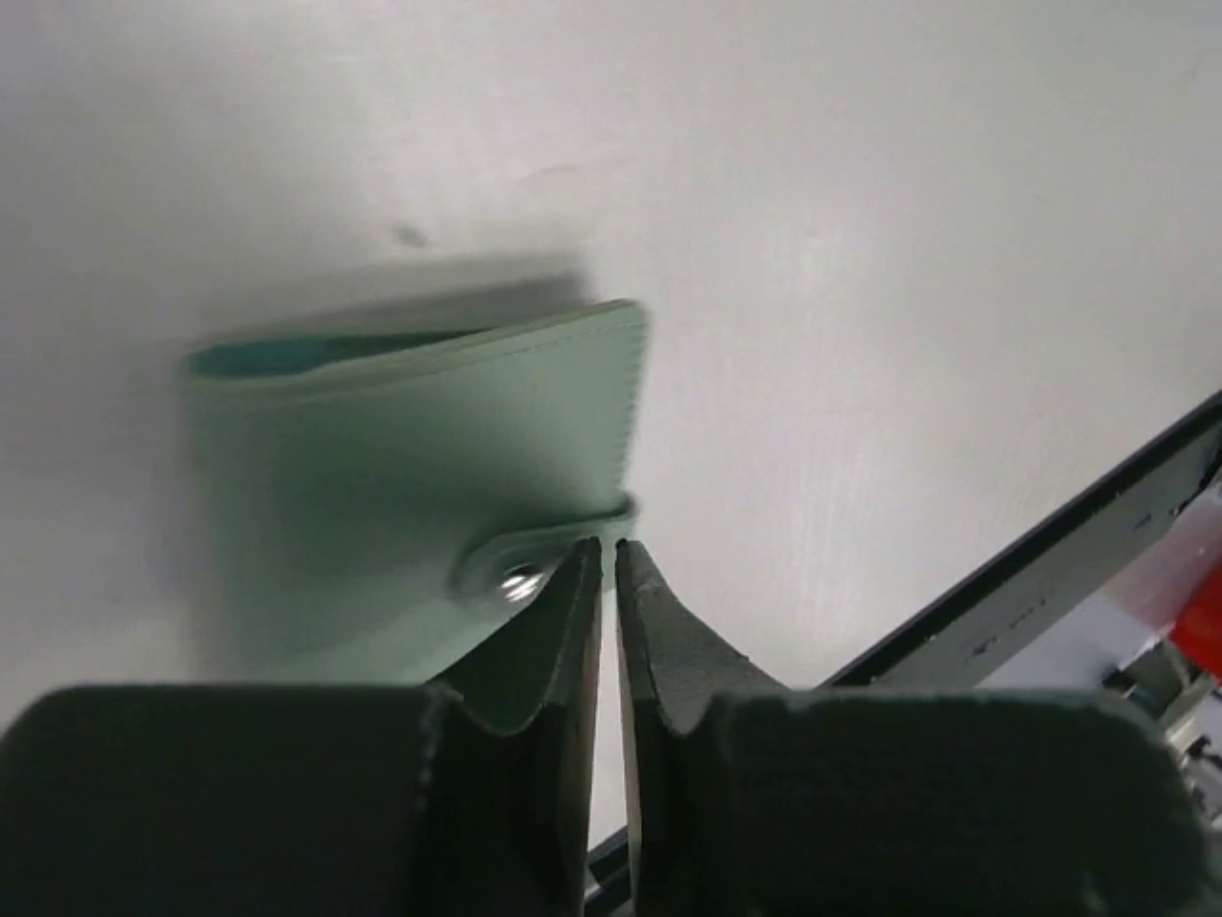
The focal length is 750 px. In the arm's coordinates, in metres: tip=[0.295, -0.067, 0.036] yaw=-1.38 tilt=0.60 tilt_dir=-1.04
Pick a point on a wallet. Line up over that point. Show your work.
Wallet: pixel (405, 469)
Where the gripper would land: (583, 528)
Error right in the picture ≈ -0.032 m
Error up in the picture ≈ 0.031 m
Picture right, in the arm's axes = (cos(yaw), sin(yaw)) = (cos(-1.38), sin(-1.38)) = (0.190, -0.982)
Picture up, in the arm's axes = (-sin(yaw), cos(yaw)) = (0.982, 0.190)
Move = error right * picture right + error up * picture up = -0.032 * (0.190, -0.982) + 0.031 * (0.982, 0.190) = (0.024, 0.037) m
Target = tip + move = (0.295, -0.067) + (0.024, 0.037) = (0.319, -0.030) m
Length of the move = sqrt(0.024^2 + 0.037^2) = 0.044 m
Lined up already (within 0.02 m)? 0.044 >= 0.02, so no
